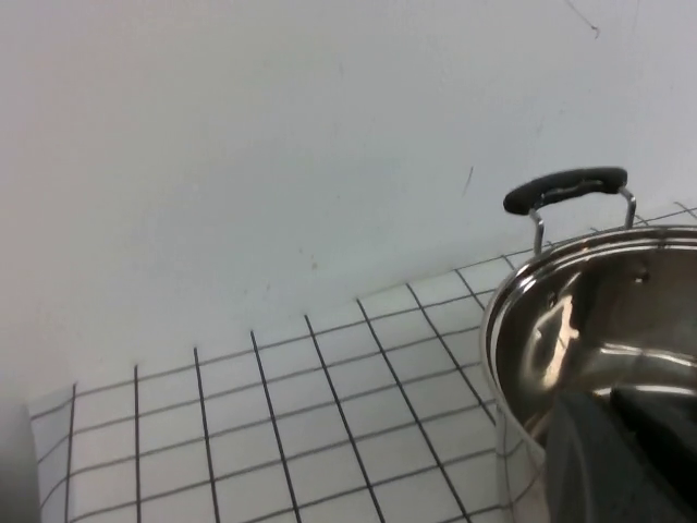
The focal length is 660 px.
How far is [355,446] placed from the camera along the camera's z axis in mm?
466

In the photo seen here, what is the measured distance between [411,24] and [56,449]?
40.6 centimetres

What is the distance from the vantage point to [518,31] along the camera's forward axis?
498 millimetres

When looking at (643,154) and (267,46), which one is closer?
(267,46)

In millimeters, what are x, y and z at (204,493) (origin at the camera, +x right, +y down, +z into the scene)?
(-94, 150, 446)

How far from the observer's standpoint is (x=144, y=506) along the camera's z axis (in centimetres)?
44.2

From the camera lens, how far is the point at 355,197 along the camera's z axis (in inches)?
20.95

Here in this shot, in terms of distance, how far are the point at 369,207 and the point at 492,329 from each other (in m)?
0.206

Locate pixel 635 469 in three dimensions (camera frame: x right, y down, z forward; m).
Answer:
(0.037, 0.025, 0.084)

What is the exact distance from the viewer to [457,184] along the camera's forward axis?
1.843 ft

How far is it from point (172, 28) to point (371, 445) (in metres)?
0.307

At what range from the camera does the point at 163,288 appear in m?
0.514

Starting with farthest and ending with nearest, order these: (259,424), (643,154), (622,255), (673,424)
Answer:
(643,154) > (259,424) > (622,255) > (673,424)

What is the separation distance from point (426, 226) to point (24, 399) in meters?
0.356

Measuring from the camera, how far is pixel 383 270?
1.923 feet

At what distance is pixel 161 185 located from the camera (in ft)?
1.536

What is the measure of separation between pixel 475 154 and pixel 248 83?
202 mm

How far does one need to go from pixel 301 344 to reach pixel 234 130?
7.59 inches

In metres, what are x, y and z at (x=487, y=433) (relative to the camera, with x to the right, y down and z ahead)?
(0.101, 0.115, 0.466)

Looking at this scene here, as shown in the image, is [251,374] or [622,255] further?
[251,374]

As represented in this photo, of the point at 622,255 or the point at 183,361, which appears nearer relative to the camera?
the point at 622,255

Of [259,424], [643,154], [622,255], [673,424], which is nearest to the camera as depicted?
[673,424]

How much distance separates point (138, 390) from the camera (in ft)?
1.749
